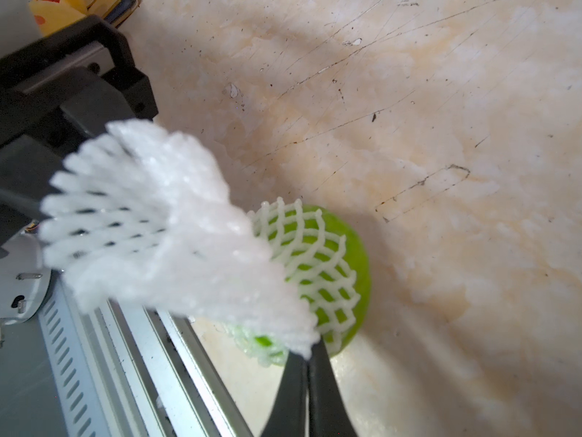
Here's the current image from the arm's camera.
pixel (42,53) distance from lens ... 10 cm
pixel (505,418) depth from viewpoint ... 11 cm
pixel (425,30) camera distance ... 17 cm
